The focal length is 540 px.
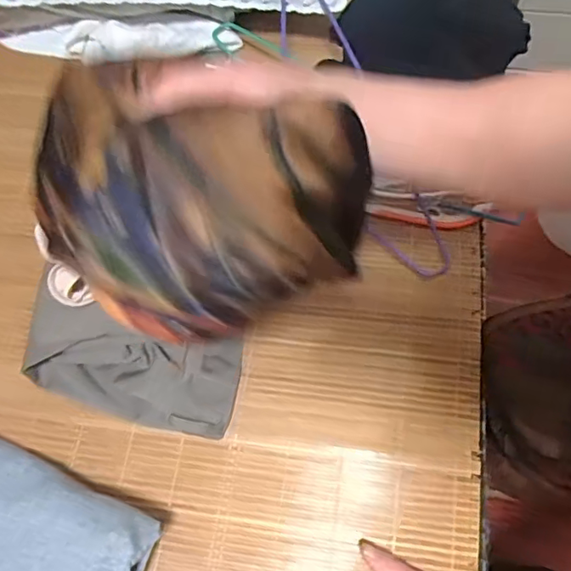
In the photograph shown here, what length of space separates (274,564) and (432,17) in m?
0.606

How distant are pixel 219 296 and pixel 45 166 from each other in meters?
0.130

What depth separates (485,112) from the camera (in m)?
0.312

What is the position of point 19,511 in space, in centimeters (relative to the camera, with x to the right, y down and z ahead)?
(-21.1, 18.0, 42.8)

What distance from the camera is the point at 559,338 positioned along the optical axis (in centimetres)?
47.3

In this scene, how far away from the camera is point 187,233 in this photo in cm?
28.9

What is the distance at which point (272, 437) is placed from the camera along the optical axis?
500 millimetres

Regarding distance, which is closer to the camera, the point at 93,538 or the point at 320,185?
the point at 320,185

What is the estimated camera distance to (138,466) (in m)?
0.498

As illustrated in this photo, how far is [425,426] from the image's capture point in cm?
49.6

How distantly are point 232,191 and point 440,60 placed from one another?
1.501 ft

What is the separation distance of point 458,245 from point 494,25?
28.4cm

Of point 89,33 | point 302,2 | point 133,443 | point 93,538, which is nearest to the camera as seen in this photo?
point 93,538

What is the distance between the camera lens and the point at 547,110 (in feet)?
1.010

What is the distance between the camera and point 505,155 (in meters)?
0.315

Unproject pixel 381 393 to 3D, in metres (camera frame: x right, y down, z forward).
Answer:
(0.091, 0.103, 0.511)

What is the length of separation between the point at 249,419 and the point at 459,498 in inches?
7.83

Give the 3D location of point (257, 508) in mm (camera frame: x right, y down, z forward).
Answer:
(-25, 198, 480)

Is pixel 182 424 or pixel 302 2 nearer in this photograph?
pixel 182 424

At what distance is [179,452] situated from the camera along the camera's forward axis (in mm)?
501

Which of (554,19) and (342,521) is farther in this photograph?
(554,19)

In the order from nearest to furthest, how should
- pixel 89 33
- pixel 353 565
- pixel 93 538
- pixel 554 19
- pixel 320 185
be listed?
pixel 320 185 → pixel 93 538 → pixel 353 565 → pixel 89 33 → pixel 554 19

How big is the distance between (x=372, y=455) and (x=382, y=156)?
0.933ft
